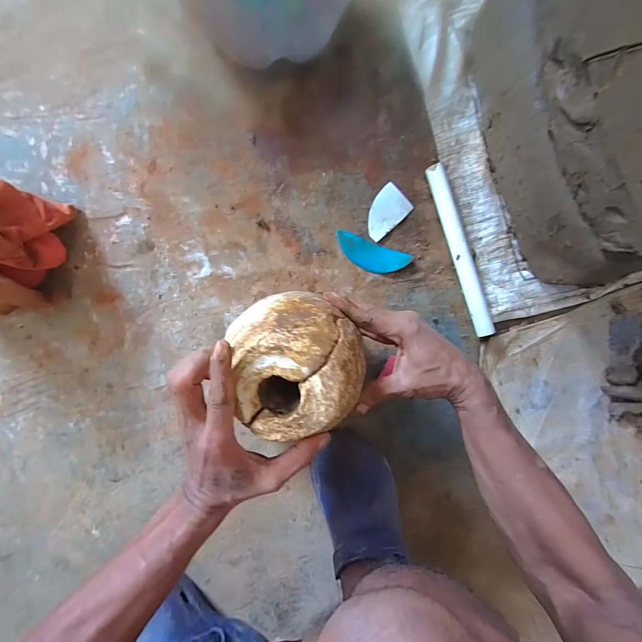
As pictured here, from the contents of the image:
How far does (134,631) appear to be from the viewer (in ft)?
0.853

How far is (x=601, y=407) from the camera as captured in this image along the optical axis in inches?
20.29

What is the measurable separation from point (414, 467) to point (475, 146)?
0.512 meters

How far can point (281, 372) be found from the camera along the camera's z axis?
0.266m

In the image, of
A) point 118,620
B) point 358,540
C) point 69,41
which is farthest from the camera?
point 69,41

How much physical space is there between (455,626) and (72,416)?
533 mm

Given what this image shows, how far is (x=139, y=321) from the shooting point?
0.479 meters

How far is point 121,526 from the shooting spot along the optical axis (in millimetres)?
474

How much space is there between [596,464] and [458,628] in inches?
21.34

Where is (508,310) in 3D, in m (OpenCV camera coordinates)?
(0.290, -0.016, 0.505)

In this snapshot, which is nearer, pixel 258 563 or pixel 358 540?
pixel 358 540

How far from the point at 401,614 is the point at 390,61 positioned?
0.638 metres

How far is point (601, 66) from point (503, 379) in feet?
1.274

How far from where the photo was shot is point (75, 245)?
1.555 ft

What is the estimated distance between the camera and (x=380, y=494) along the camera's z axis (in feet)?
1.479

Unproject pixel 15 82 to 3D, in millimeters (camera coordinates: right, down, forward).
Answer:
(-430, -336, 462)

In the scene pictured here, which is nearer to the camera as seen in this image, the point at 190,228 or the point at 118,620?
the point at 118,620

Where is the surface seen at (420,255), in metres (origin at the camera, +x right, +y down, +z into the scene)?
(0.153, -0.101, 0.506)

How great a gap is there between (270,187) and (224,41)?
21.2 centimetres

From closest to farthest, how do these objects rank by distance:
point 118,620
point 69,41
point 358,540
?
point 118,620 → point 358,540 → point 69,41

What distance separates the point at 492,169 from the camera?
506 millimetres

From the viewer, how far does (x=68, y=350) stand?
475 mm

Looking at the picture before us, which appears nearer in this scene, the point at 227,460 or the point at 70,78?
the point at 227,460
